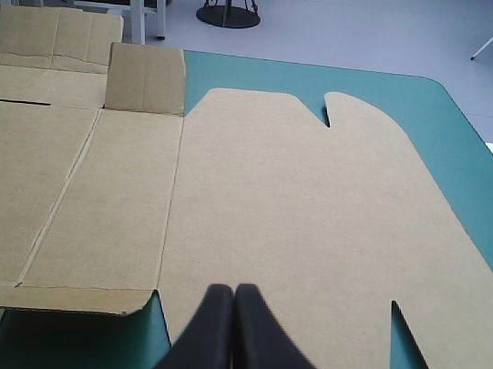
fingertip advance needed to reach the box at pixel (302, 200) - 11.4 in
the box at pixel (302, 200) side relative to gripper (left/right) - right
